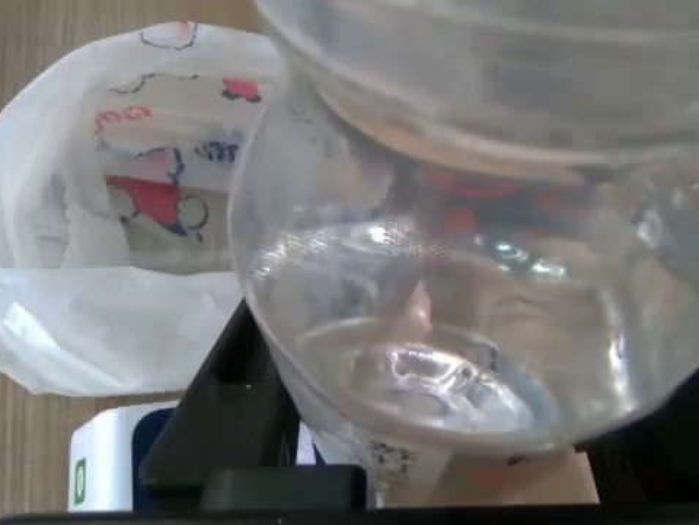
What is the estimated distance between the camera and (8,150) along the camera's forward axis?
0.676 ft

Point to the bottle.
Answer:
(487, 292)

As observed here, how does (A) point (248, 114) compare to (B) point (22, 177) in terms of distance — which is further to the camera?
(A) point (248, 114)

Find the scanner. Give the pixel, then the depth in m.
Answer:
[117,460], 0.197 m

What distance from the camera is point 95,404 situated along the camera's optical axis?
0.801ft

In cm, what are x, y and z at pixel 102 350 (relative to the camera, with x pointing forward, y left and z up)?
(19.3, 9.6, -3.5)

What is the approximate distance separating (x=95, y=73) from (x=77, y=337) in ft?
0.49

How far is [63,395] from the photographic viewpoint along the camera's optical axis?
23.8 cm

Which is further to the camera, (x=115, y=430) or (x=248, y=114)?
(x=248, y=114)

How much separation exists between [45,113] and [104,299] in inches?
3.84

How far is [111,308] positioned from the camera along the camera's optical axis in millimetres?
196

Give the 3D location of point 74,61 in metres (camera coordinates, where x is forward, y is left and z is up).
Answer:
(0.244, 0.136, 0.100)

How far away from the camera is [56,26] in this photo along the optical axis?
33.2 cm

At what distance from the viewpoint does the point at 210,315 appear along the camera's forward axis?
22.0 centimetres

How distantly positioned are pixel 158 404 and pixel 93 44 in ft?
0.62

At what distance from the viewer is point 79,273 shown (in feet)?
0.63

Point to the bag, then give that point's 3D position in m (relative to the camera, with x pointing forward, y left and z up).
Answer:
[80, 277], at (0.193, 0.105, -0.006)

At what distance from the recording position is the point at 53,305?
18.6 cm

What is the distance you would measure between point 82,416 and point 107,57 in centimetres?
18.7
